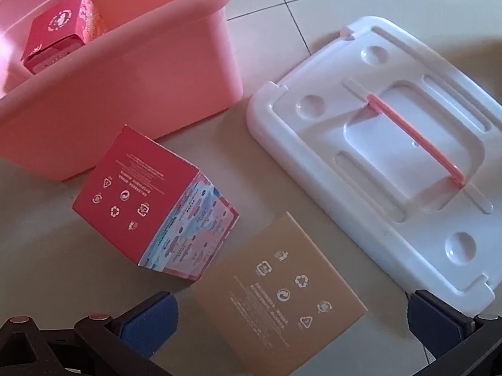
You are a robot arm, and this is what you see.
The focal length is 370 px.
If you could just squeeze the white lid through an opening, would the tan cardboard box at (277,299) make it through that same opening?
yes
Compared with the tan cardboard box at (277,299), is the white lid the object that calls for a narrower grip from the robot hand?
no
Which half of the picture (left or right) would you mask so that the white lid disappears?
right
